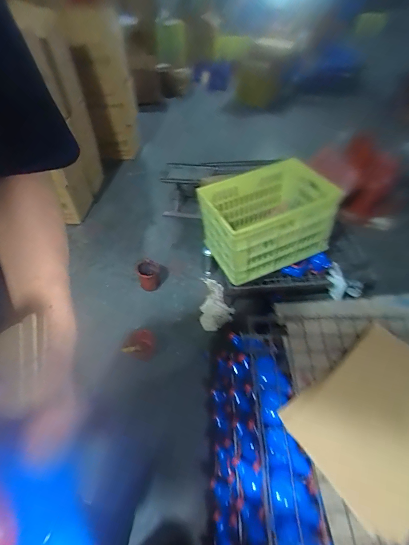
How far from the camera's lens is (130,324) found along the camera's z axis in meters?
1.371

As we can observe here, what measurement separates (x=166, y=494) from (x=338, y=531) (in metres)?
0.598

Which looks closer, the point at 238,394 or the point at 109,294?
the point at 238,394

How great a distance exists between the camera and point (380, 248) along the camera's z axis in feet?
5.624

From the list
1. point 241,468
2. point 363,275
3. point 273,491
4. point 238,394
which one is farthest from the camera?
point 363,275

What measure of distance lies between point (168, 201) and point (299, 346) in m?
1.402

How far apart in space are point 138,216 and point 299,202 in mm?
1105

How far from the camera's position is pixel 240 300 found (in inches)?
55.87

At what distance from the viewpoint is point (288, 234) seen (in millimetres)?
1187

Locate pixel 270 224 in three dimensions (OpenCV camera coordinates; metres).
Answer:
(0.239, -0.173, 1.092)

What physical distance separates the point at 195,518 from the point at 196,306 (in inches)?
30.59

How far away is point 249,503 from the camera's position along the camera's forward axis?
65.5 cm

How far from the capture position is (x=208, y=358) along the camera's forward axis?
119.5 centimetres

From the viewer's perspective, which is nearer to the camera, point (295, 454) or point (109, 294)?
point (295, 454)

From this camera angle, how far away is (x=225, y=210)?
138.2 cm

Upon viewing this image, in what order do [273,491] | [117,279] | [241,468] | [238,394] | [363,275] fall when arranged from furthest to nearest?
1. [117,279]
2. [363,275]
3. [238,394]
4. [241,468]
5. [273,491]

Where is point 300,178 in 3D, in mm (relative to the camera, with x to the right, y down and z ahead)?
(406, -395, 1282)

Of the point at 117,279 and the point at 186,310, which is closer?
the point at 186,310

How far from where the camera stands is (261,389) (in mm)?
726

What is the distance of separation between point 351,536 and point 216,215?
3.158 feet

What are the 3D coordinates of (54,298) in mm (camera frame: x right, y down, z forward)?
(-154, 26, 311)

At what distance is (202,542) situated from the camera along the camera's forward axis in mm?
840

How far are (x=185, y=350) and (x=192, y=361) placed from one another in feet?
0.182
